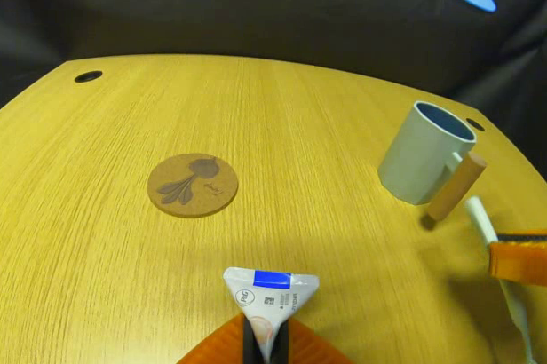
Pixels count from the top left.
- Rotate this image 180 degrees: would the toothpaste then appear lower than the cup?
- No.
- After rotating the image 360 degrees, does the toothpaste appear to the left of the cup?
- Yes.
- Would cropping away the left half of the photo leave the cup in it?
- Yes.
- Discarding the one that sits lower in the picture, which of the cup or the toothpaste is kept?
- The cup.
